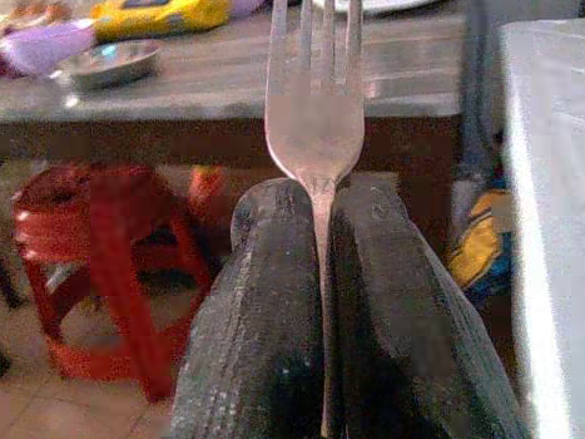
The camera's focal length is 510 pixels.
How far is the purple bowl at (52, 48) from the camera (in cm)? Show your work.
Physical size ≈ 13.4 cm
Edges: (4, 57), (94, 41)
Apparent size = √((94 − 4)² + (57 − 41)²) = 91 px
Depth = focal length × physical size ÷ apparent size = 510 × 13.4 ÷ 91 = 75.1 cm
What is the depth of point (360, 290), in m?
0.07
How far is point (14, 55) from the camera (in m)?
0.76
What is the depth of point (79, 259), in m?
0.94
